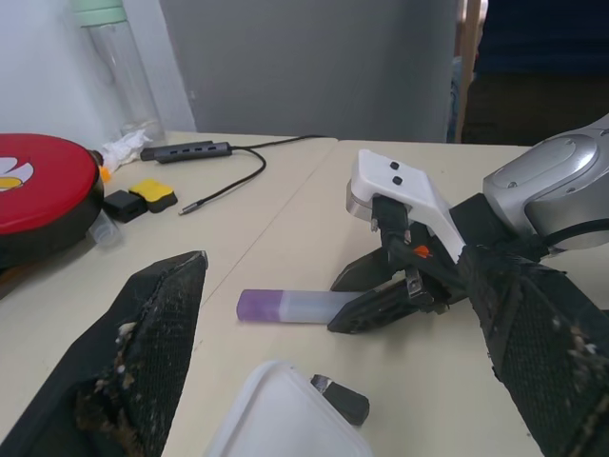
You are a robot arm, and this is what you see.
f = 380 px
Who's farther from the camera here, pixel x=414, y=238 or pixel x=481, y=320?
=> pixel x=414, y=238
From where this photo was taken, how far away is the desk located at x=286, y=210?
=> 443 millimetres
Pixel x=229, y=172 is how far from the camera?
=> 547 millimetres
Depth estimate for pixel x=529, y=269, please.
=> 77 millimetres
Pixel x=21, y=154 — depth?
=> 415 millimetres
